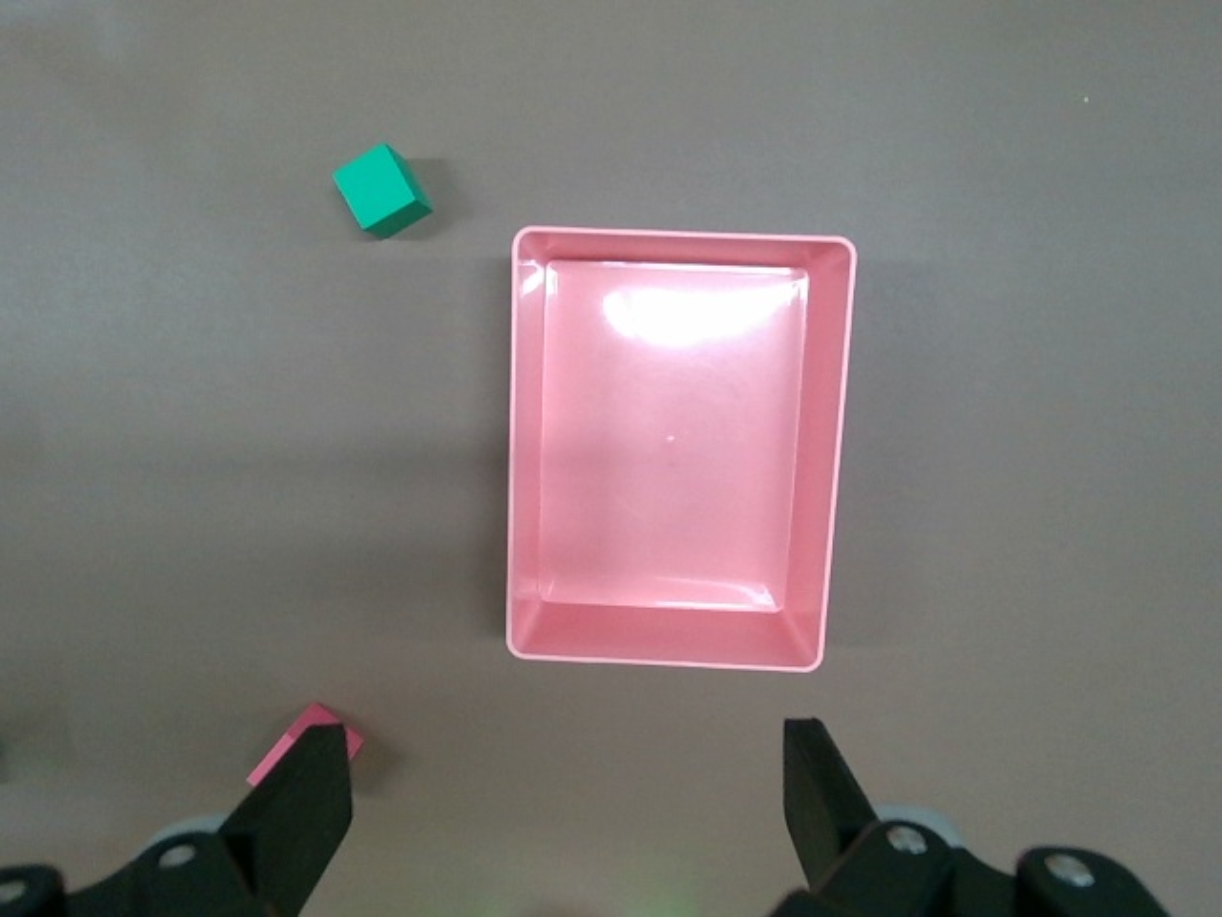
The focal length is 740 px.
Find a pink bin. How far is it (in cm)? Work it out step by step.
Pixel: (680, 358)
Endpoints: (669, 664), (684, 234)
Apparent size = sqrt((684 - 669)^2 + (664 - 234)^2) = 430 px
Physical size ≈ 32.7 cm
Depth = focal length * physical size / apparent size = 740 * 32.7 / 430 = 56.3 cm
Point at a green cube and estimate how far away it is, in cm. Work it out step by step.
Pixel: (384, 195)
Endpoints: (351, 209), (413, 174)
Apparent size = sqrt((413 - 351)^2 + (209 - 174)^2) = 71 px
Physical size ≈ 5.4 cm
Depth = focal length * physical size / apparent size = 740 * 5.4 / 71 = 56.3 cm
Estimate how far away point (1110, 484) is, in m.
0.62
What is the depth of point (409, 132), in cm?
60.1
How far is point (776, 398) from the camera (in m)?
0.62
